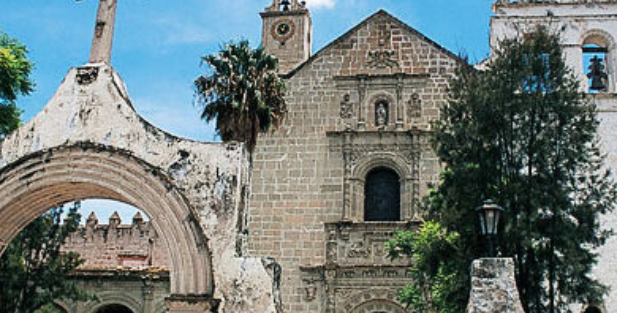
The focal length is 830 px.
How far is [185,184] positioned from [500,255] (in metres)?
6.51

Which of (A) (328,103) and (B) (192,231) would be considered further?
(A) (328,103)

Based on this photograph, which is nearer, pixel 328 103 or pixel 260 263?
pixel 260 263

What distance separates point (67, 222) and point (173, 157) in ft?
32.8

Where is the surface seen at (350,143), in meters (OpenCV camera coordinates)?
(1.12, -0.36, 22.09)

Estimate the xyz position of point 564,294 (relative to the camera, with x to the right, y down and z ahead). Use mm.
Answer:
(4789, 2590, 15675)

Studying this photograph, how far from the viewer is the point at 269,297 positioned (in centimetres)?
1070

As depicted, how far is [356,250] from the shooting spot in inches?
826

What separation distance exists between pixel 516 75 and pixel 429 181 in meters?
6.10

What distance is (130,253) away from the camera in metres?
30.2

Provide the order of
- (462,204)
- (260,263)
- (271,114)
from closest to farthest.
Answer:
(260,263) → (462,204) → (271,114)

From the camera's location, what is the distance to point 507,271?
981 centimetres

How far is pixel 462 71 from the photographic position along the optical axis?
16837 mm

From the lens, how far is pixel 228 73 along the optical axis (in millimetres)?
19832

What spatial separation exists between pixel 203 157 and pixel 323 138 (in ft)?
36.6

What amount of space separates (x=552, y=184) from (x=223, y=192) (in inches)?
271

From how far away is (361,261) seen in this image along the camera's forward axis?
20.9 meters

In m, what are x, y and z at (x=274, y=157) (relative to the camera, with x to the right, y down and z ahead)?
(-0.92, 0.02, 22.51)

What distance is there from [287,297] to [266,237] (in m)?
1.66

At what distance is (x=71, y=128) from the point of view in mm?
11968

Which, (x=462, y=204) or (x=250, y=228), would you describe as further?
(x=250, y=228)

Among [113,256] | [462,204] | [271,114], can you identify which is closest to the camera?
[462,204]

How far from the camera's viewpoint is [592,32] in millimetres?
23280
